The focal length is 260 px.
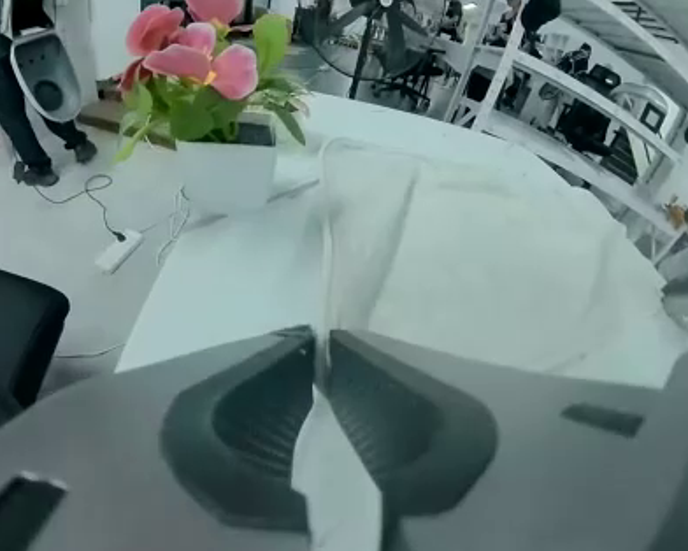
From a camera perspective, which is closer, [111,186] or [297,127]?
[297,127]

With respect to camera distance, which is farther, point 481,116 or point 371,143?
point 481,116

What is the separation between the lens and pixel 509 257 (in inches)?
8.43

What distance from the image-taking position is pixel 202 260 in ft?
0.536

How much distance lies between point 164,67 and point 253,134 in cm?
7.3

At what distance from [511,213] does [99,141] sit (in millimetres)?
2260

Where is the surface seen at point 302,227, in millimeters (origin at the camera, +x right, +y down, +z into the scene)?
(-33, -38, 208)

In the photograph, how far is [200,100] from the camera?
0.105 meters

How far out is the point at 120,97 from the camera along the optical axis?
139.1 cm

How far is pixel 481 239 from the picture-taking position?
0.216 m

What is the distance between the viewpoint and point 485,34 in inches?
43.53

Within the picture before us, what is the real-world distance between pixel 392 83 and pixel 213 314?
300.9 cm

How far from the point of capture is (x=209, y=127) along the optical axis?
119mm

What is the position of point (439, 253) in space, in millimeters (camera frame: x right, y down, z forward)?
(69, -14, 188)

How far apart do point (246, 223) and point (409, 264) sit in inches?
4.88

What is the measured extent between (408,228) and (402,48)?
1358 millimetres

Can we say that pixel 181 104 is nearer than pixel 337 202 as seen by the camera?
Yes

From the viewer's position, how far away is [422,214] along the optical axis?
21.3cm

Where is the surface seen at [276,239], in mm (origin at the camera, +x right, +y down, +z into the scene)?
(-50, -26, 193)

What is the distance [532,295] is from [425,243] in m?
0.097

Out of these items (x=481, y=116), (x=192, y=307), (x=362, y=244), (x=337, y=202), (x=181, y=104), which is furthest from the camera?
(x=481, y=116)

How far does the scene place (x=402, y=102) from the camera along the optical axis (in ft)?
7.340

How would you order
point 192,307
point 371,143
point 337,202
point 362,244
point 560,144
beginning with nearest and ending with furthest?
point 192,307
point 362,244
point 337,202
point 371,143
point 560,144
